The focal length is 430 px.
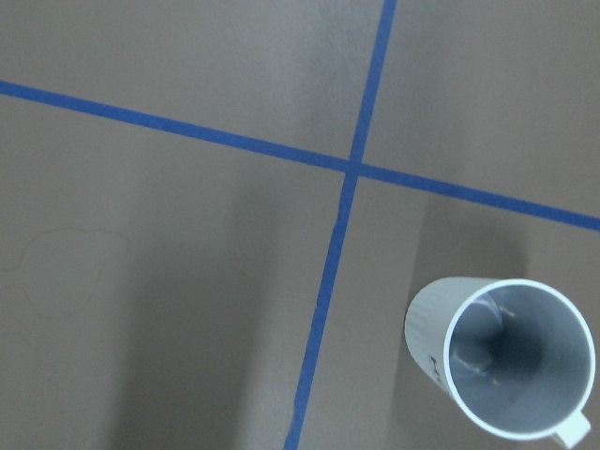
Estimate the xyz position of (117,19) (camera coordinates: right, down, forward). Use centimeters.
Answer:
(-14.3, -16.0, 33.8)

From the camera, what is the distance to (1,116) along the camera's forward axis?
33.0 cm

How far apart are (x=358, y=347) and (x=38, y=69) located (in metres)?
0.324

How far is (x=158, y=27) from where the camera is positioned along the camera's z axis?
0.338 m

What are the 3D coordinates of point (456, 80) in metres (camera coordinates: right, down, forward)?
(0.122, -0.113, 0.341)

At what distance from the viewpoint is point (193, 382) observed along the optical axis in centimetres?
31.9

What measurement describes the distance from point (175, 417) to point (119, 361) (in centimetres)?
5.8

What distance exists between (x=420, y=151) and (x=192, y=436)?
0.273 metres

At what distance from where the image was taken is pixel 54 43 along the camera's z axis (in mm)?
335

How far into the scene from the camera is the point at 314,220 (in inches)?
13.00

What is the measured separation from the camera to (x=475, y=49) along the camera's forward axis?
0.343m

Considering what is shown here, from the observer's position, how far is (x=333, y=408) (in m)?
0.320

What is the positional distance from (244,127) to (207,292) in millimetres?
129

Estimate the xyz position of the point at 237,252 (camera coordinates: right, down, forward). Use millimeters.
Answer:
(-48, 22, 327)

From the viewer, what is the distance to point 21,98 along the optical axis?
1.088 ft

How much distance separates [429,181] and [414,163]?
18mm

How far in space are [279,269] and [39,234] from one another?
0.182 metres

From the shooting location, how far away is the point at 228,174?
33.1 centimetres

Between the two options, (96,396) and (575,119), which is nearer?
(96,396)
